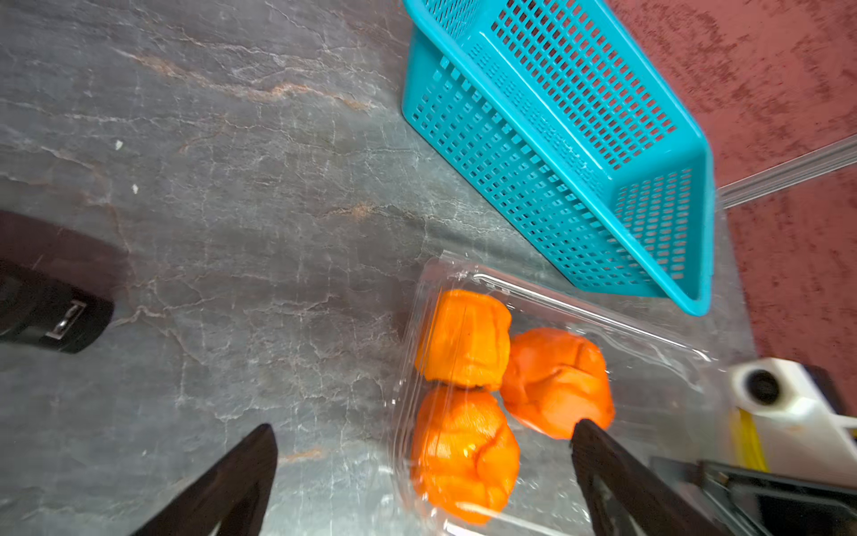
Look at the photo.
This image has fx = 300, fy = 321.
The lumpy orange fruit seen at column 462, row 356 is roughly 0.057 m across.
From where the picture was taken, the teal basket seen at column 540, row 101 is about 0.410 m away.
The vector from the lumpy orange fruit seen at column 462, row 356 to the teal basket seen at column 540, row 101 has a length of 0.366 m.
